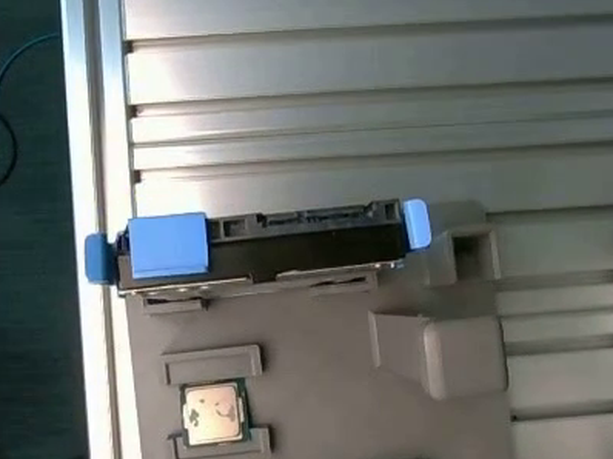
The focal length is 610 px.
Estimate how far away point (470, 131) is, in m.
0.370
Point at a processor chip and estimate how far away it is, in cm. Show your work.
Location: (213, 407)
Opposite edges: (184, 416), (244, 411)
Span in pixels = √((244 − 184)² + (416 − 411)²) = 60 px
Physical span ≈ 3.4 cm
Depth = focal length × physical span / span in pixels = 610 × 3.4 / 60 = 34.6 cm
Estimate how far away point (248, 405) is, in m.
0.354
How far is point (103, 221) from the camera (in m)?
0.365
